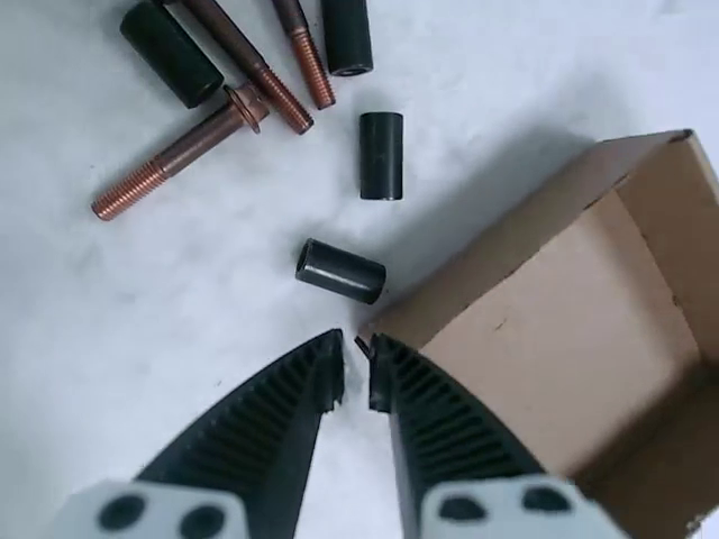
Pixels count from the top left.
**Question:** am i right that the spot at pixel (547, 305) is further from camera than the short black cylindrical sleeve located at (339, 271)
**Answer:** yes

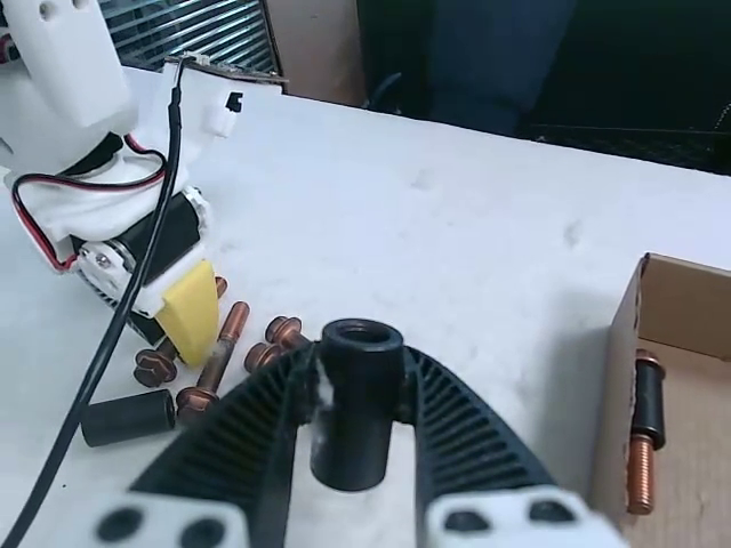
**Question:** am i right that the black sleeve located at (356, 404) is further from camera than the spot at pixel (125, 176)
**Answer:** no

